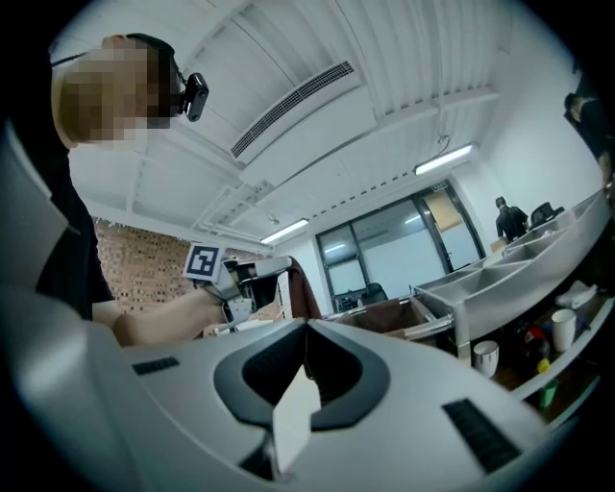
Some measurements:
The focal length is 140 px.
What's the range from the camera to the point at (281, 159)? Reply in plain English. Maybe 1.47 metres.
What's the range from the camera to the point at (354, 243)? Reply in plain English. Maybe 3.46 metres.
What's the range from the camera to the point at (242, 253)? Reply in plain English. Maybe 3.61 metres.
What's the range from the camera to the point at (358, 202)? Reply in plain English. Maybe 3.18 metres.
